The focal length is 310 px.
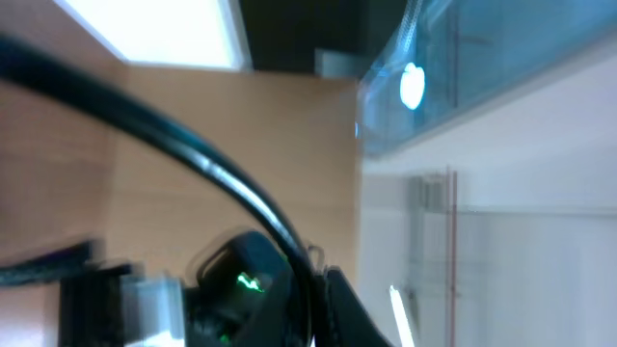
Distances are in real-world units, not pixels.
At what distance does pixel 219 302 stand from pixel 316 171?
0.740m

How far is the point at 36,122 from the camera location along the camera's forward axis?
0.660 meters

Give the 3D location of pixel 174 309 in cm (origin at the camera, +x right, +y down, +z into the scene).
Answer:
(-8.0, 8.0, 18.4)

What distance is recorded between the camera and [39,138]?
26.46 inches

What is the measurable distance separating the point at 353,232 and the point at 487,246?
1413 millimetres

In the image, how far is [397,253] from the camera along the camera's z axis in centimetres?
324.1

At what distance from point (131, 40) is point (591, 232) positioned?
191.2 cm

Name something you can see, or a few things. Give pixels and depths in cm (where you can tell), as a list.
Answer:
- bluish glass pane (501, 58)
- pale wall (540, 280): 157.3 cm
- bright white panel (154, 28): 80.3 cm

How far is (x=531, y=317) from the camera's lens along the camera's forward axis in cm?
160.7

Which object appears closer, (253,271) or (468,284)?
(253,271)

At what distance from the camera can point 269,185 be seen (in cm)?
97.6

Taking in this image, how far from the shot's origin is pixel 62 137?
742mm

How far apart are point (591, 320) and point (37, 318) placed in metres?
1.950

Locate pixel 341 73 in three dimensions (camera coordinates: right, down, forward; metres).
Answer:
(0.104, -0.339, 1.057)

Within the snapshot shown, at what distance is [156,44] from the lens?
0.883 metres

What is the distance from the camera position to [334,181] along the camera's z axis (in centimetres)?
98.6

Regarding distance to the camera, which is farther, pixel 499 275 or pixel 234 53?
pixel 499 275

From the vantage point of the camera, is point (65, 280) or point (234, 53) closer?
point (65, 280)
